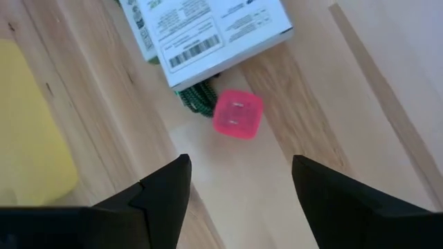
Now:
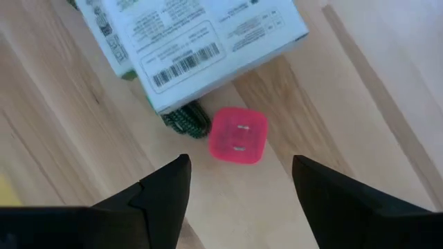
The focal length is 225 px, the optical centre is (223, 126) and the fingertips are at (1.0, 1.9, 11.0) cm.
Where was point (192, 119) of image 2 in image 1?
[204, 99]
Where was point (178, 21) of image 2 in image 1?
[191, 17]
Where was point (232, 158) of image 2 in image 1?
[233, 133]
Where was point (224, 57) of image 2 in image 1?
[223, 46]
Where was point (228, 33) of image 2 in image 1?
[226, 27]
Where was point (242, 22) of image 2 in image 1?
[238, 18]
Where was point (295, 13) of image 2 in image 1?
[282, 11]
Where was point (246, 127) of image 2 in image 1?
[241, 104]
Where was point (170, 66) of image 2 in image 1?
[182, 52]
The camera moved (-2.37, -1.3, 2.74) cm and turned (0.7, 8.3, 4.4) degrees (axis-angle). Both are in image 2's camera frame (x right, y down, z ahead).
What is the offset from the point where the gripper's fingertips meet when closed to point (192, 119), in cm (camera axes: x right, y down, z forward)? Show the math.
Same point in image 1: (204, 99)
Lens distortion: small
Corrected for the turn = (204, 99) rotated by (-0.7, -8.3, -4.4) degrees = (169, 104)
Disparity in x = 169 − 192 = -23 px
Pixels from centre = 169 − 223 = -54 px
Depth = (focal length × move right − pixels from centre × move ahead) ÷ disparity = (225 × (-2.37) − (-54) × 2.74) ÷ (-23) = (-533.25 − (-147.96)) ÷ (-23) = -385.29 ÷ (-23) = 16.8 cm
Right of the camera = (x − centre x) × depth ÷ focal length = (192 − 223) × 16.8 ÷ 225 = -2.3 cm
Down from the camera = (y − centre y) × depth ÷ focal length = (119 − 126) × 16.8 ÷ 225 = -0.5 cm
Offset = (right, down, depth) − fingertips = (-2.3, -0.5, 16.8) − (1.0, 1.9, 11.0) = (-3.3, -2.4, 5.8) cm
If I closed now, would that point be between the fingertips? no
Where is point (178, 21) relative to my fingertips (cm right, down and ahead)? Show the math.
Same point in image 1: (191, 17)
Lens distortion: small
Corrected for the turn = (191, 17) rotated by (-0.7, -8.3, -4.4) degrees = (149, 21)
Disparity in x = 149 − 178 = -29 px
Pixels from centre = 149 − 223 = -74 px
Depth = (focal length × move right − pixels from centre × move ahead) ÷ disparity = (225 × (-2.37) − (-74) × 2.74) ÷ (-29) = (-533.25 − (-202.76)) ÷ (-29) = -330.49 ÷ (-29) = 11.4 cm
Right of the camera = (x − centre x) × depth ÷ focal length = (178 − 223) × 11.4 ÷ 225 = -2.3 cm
Down from the camera = (y − centre y) × depth ÷ focal length = (21 − 126) × 11.4 ÷ 225 = -5.3 cm
Offset = (right, down, depth) − fingertips = (-2.3, -5.3, 11.4) − (1.0, 1.9, 11.0) = (-3.3, -7.2, 0.4) cm
If I closed now, would that point be between the fingertips? no
